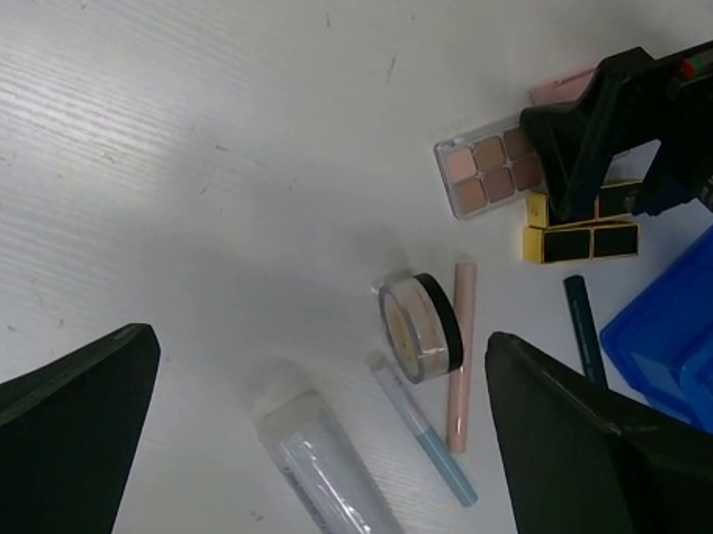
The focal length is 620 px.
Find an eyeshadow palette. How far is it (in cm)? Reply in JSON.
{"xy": [490, 164], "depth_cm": 39.0}
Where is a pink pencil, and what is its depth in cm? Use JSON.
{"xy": [465, 275], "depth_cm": 40.1}
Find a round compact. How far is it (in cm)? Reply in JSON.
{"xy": [416, 313], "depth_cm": 34.5}
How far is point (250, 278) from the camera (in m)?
0.369
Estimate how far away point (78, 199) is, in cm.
33.8
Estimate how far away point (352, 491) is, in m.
0.371
